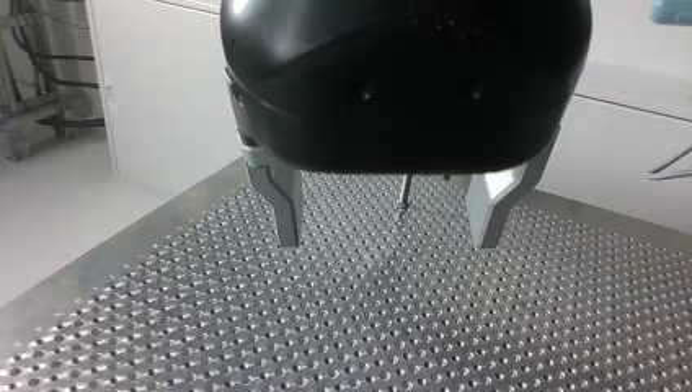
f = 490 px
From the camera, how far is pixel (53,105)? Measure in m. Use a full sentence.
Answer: Pixel (53,105) has a depth from the camera of 1.98 metres.
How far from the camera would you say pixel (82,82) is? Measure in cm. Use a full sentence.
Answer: Pixel (82,82) appears at a camera distance of 203 centimetres.
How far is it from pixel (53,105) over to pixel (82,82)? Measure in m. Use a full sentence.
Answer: The estimated distance from pixel (82,82) to pixel (53,105) is 0.15 metres.
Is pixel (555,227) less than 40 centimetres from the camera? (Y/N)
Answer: N.
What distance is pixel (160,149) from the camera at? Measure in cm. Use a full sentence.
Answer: Relative to the camera, pixel (160,149) sits at a depth of 170 centimetres.
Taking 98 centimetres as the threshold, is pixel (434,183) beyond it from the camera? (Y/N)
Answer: N.
